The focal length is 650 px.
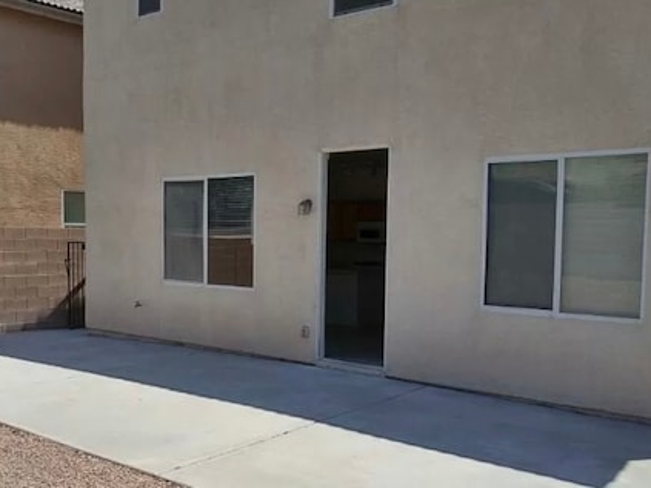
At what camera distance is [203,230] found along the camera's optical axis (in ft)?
30.2

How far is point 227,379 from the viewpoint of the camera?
751 cm

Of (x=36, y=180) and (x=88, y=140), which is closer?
(x=88, y=140)

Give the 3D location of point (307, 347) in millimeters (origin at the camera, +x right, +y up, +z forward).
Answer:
(-243, -1316, 8311)

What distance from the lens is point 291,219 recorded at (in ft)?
27.2

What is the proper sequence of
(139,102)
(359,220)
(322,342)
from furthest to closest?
(359,220) → (139,102) → (322,342)

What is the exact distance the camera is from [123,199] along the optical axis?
10.2 meters

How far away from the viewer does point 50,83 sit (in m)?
14.0

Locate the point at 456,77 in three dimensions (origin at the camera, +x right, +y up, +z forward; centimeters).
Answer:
(137, 176, 706)

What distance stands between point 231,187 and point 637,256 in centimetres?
503

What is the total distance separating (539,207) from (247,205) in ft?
12.4

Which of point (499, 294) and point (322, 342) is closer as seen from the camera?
point (499, 294)

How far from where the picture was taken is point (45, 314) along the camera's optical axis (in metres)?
11.5

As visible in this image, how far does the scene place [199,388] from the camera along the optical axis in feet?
23.2

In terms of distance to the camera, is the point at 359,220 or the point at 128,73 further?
the point at 359,220

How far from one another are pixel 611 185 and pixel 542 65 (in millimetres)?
1344

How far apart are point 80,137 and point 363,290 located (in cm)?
784

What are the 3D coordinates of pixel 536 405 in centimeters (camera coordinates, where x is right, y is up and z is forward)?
(209, -161, 671)

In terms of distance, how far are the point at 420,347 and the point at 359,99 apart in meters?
2.96

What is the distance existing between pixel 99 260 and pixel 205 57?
3931mm

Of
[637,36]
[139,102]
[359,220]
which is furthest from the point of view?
[359,220]

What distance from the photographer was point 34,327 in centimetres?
1133

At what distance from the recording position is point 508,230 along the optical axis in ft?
22.6
